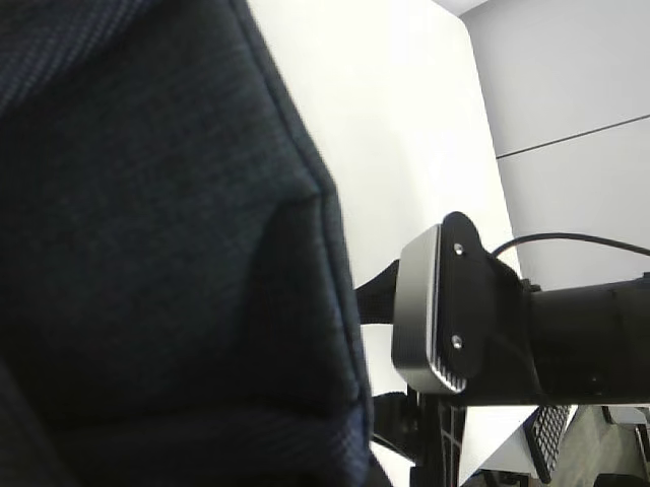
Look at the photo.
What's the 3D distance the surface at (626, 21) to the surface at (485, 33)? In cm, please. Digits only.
19.1
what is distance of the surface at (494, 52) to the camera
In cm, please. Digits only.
78.5
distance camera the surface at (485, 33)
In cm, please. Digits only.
78.9
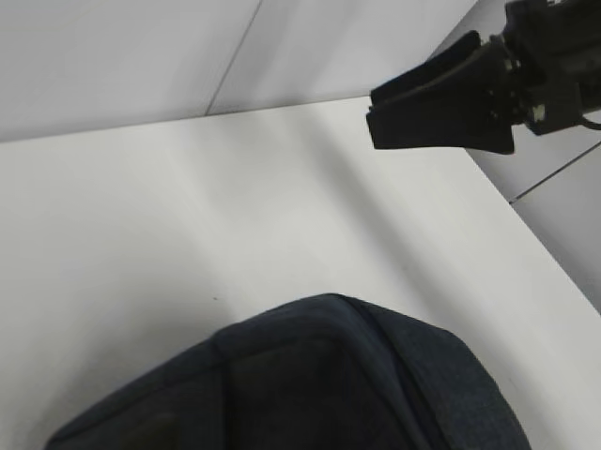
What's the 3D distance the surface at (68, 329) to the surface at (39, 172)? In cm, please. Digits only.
13.7
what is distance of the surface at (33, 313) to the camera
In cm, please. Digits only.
32.5
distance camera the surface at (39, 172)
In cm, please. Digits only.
38.4
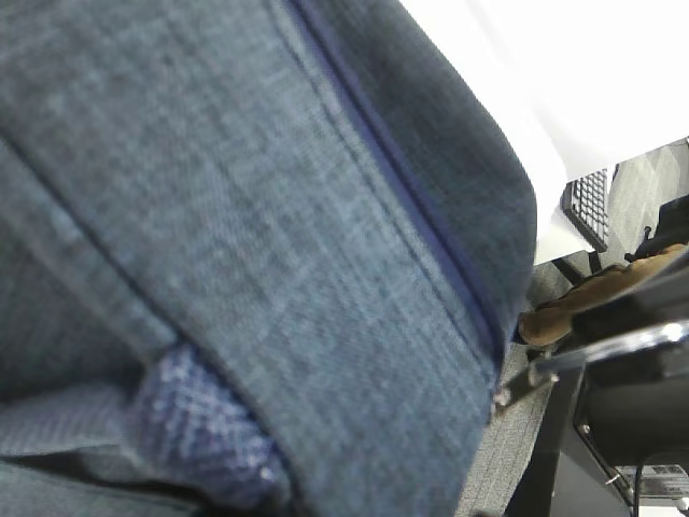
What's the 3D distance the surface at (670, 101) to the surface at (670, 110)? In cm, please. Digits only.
1.0
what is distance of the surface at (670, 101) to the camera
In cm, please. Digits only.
61.2
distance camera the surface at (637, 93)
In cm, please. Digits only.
62.1
